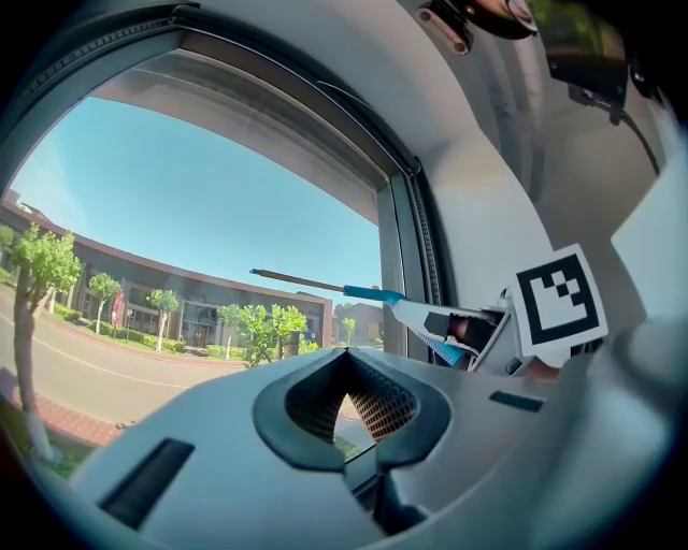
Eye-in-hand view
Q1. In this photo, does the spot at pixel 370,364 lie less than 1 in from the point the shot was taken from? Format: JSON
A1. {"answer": false}

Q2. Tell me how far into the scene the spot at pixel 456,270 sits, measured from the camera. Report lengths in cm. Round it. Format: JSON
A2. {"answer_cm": 39}

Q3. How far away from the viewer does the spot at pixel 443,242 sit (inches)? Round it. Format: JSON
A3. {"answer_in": 17}

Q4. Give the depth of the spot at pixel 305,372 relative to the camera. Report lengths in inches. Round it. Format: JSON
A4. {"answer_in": 3}

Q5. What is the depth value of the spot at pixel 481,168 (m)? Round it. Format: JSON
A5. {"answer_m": 0.36}

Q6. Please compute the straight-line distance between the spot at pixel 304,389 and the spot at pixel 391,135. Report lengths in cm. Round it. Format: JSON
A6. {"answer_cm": 59}

